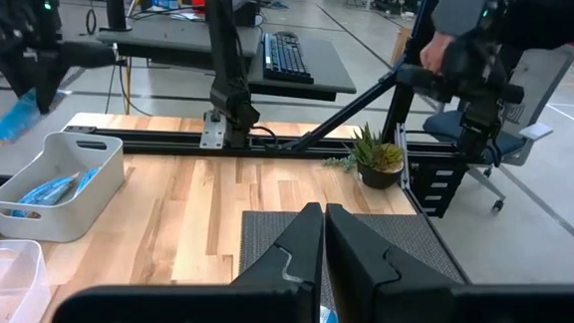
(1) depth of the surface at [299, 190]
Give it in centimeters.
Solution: 66.4 cm
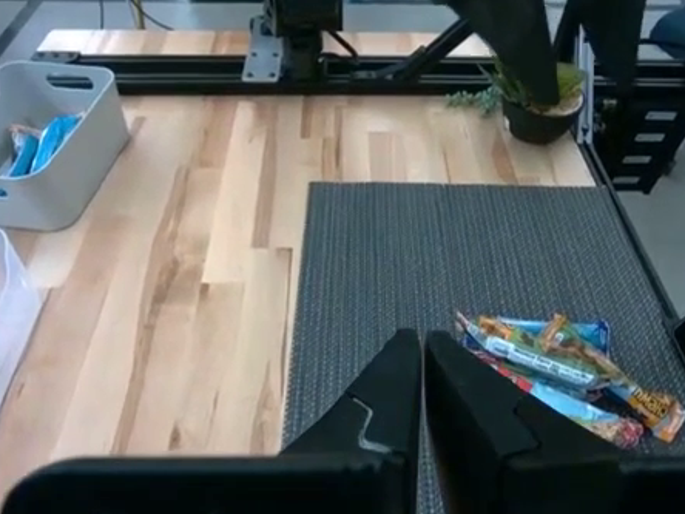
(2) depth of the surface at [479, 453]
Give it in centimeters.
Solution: 6.5 cm
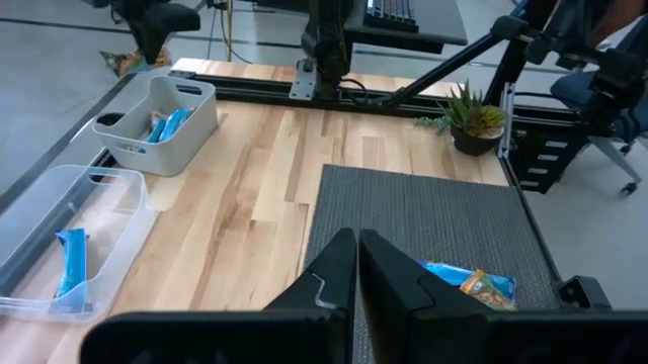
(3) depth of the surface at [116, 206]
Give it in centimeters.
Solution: 51.7 cm
